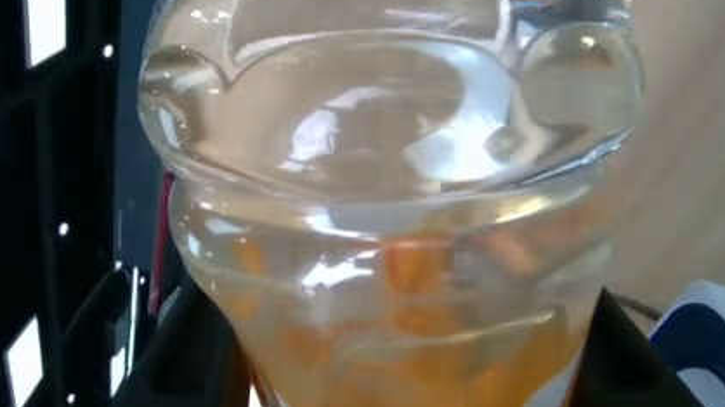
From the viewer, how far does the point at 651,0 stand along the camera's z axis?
41.7cm

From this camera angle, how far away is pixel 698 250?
28.3 centimetres

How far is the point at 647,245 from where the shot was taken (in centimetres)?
32.5

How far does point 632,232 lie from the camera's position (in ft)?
1.13

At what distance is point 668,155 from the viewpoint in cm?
33.4

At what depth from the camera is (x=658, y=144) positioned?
348mm

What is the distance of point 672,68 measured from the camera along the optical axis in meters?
0.36
